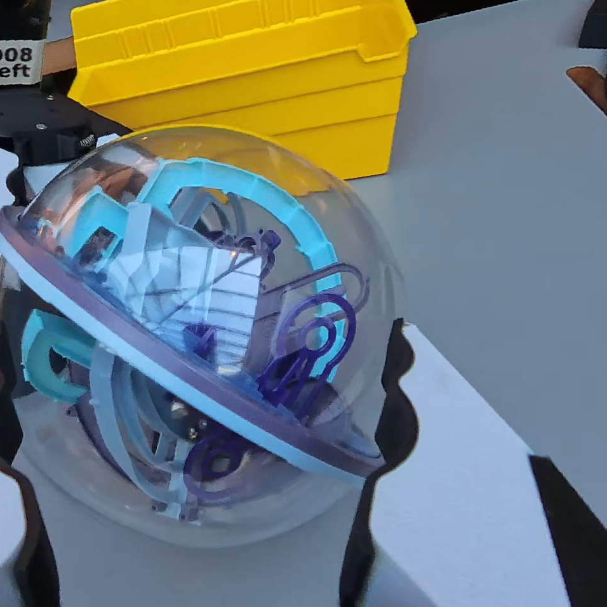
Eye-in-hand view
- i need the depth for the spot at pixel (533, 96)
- 0.48m
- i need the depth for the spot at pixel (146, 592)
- 0.22m
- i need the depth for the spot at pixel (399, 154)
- 0.44m
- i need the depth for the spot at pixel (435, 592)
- 0.07m
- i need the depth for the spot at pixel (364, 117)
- 0.39m
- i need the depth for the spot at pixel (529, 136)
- 0.44m
